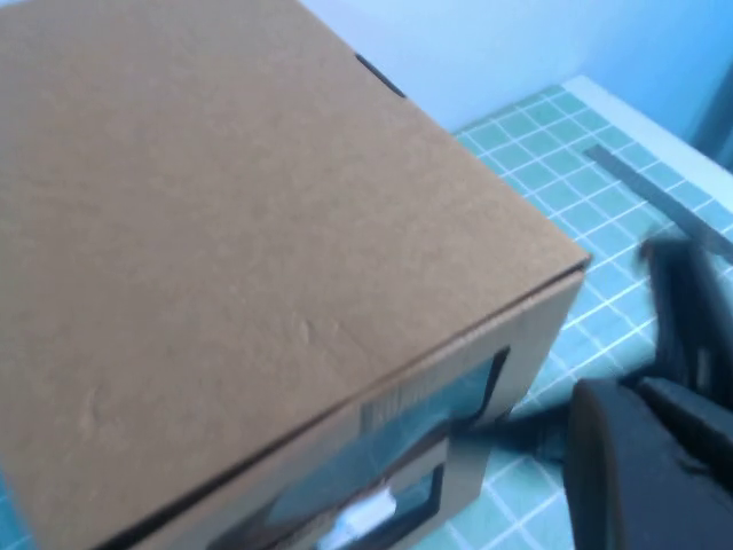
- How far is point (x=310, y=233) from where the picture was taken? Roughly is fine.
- Looks like 0.32 meters.
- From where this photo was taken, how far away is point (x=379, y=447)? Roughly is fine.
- Depth: 0.34 meters.
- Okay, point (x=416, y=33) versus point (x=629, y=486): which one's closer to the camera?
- point (x=629, y=486)
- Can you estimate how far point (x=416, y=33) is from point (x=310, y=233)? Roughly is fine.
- ~0.43 meters
